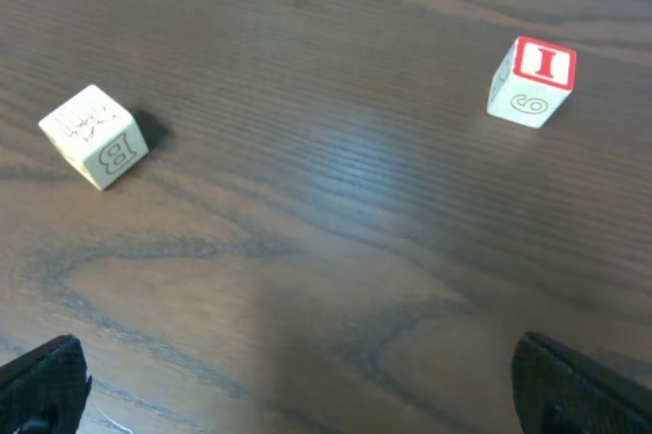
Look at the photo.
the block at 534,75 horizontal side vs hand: Right.
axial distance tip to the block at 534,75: 5.8 in.
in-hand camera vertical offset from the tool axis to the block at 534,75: 1.7 in up.
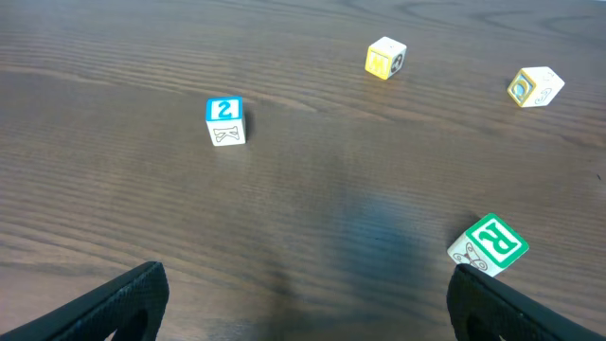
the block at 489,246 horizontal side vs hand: Right.
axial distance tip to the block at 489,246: 3.1 in.
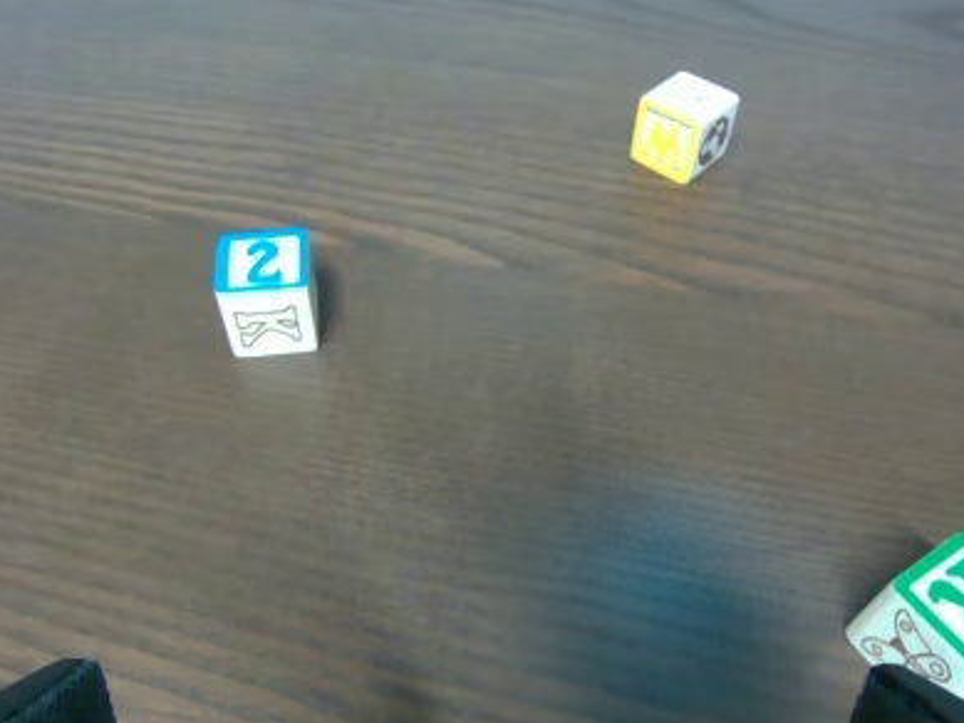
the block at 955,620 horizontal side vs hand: Right.
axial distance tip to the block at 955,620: 3.2 in.
